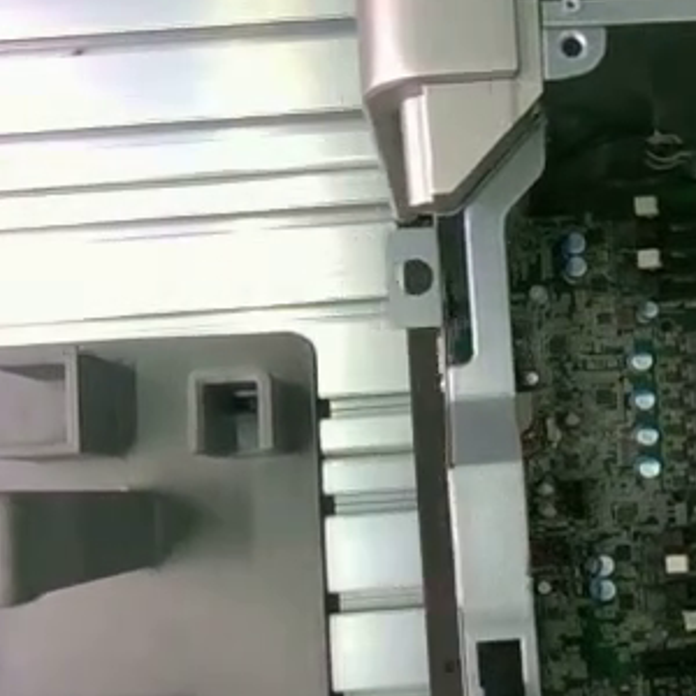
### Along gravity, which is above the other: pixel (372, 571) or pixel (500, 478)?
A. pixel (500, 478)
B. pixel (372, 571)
A. pixel (500, 478)

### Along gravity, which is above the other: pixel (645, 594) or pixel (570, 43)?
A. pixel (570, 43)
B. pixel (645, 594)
A. pixel (570, 43)

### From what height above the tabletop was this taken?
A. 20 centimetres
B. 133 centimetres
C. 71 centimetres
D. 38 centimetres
D. 38 centimetres

